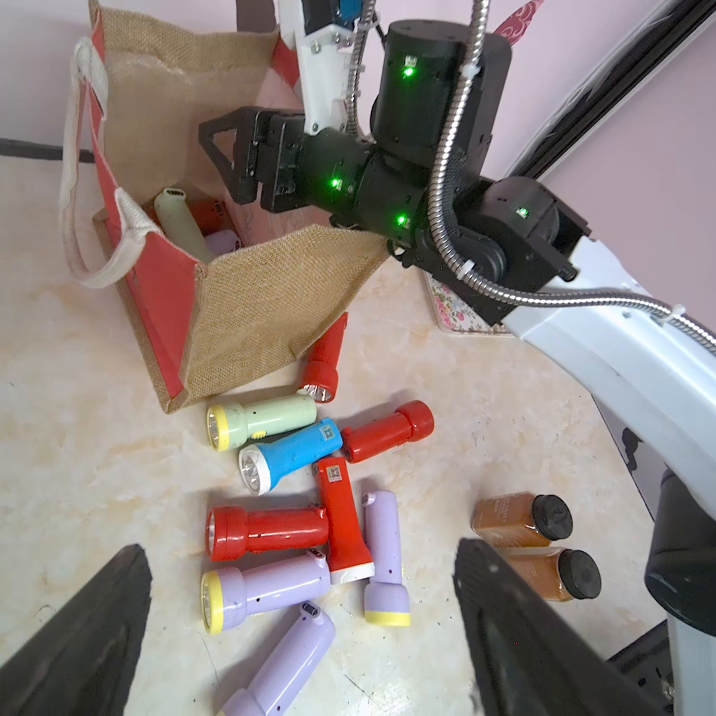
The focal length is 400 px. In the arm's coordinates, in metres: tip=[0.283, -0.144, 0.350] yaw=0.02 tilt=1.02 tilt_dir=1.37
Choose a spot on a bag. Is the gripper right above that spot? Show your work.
Bag: pixel (225, 319)
Going straight down, the gripper lands at: (178, 580)
Offset right in the picture ≈ -0.001 m
Offset up in the picture ≈ 0.171 m
Picture right, in the arm's axes = (cos(yaw), sin(yaw)) = (cos(0.02), sin(0.02)) = (1.000, 0.020)
Picture up, in the arm's axes = (-sin(yaw), cos(yaw)) = (-0.020, 1.000)
Move = offset right · picture right + offset up · picture up = -0.001 · (1.000, 0.020) + 0.171 · (-0.020, 1.000) = (-0.004, 0.171) m
New position = tip + move = (0.283, -0.144) + (-0.004, 0.171) = (0.279, 0.027) m
Length of the move = √((-0.004)² + 0.171²) = 0.171 m
Lined up (within 0.02 m)? 0.171 ≥ 0.02, so no
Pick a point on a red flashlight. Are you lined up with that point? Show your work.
Red flashlight: pixel (241, 530)
Going straight down, the gripper lands at: (178, 580)
Offset right in the picture ≈ 0.048 m
Offset up in the picture ≈ 0.037 m
Picture right, in the arm's axes = (cos(yaw), sin(yaw)) = (cos(0.02), sin(0.02)) = (1.000, 0.020)
Picture up, in the arm's axes = (-sin(yaw), cos(yaw)) = (-0.020, 1.000)
Move = offset right · picture right + offset up · picture up = 0.048 · (1.000, 0.020) + 0.037 · (-0.020, 1.000) = (0.047, 0.038) m
New position = tip + move = (0.283, -0.144) + (0.047, 0.038) = (0.330, -0.106) m
Length of the move = √(0.047² + 0.038²) = 0.060 m
Lined up (within 0.02 m)? 0.060 ≥ 0.02, so no
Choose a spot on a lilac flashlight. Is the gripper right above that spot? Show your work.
Lilac flashlight: pixel (384, 598)
Going straight down, the gripper lands at: (178, 580)
Offset right in the picture ≈ 0.199 m
Offset up in the picture ≈ -0.016 m
Picture right, in the arm's axes = (cos(yaw), sin(yaw)) = (cos(0.02), sin(0.02)) = (1.000, 0.020)
Picture up, in the arm's axes = (-sin(yaw), cos(yaw)) = (-0.020, 1.000)
Move = offset right · picture right + offset up · picture up = 0.199 · (1.000, 0.020) + (-0.016) · (-0.020, 1.000) = (0.199, -0.012) m
New position = tip + move = (0.283, -0.144) + (0.199, -0.012) = (0.482, -0.156) m
Length of the move = √(0.199² + (-0.012)²) = 0.199 m
Lined up (within 0.02 m)? 0.199 ≥ 0.02, so no
